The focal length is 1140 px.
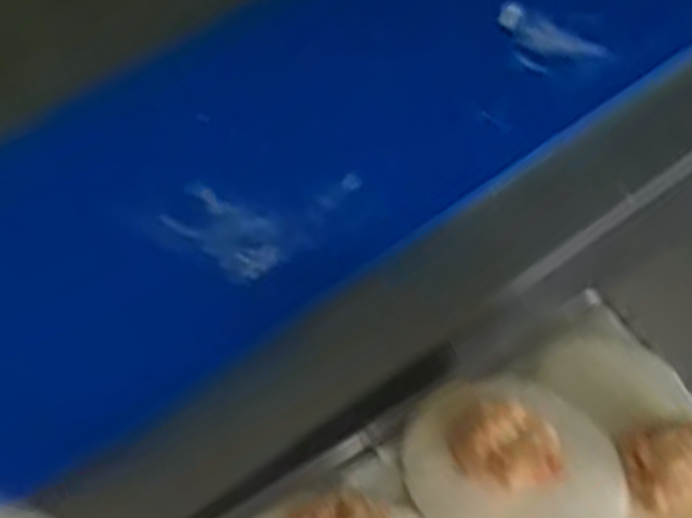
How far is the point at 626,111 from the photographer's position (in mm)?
676

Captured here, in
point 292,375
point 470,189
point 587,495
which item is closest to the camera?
point 587,495

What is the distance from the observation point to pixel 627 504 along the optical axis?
20.44 inches

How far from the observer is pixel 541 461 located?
507 millimetres

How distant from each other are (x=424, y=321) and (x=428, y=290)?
0.017 meters

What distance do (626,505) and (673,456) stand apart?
1.24 inches

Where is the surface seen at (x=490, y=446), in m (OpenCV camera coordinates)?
(0.062, 0.082, 0.499)

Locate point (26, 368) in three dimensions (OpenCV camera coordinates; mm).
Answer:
(-184, 63, 642)

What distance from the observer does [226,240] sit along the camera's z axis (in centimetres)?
62.7

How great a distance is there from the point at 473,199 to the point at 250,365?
16.1 cm

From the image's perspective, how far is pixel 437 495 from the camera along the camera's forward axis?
20.46 inches

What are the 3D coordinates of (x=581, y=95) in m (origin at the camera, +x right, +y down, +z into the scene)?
(0.137, -0.095, 0.691)

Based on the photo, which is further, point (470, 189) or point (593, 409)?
point (470, 189)

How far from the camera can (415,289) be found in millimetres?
611

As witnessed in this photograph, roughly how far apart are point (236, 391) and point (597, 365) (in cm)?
17.5

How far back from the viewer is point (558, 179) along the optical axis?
2.145 ft

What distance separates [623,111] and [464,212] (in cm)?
11.7

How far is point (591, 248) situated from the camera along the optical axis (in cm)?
64.4

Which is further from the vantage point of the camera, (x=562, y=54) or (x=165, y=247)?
(x=562, y=54)

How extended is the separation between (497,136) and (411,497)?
9.20 inches

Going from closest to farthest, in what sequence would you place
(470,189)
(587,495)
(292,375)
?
(587,495)
(292,375)
(470,189)

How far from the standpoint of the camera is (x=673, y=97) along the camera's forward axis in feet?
2.247

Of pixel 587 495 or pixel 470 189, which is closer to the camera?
pixel 587 495
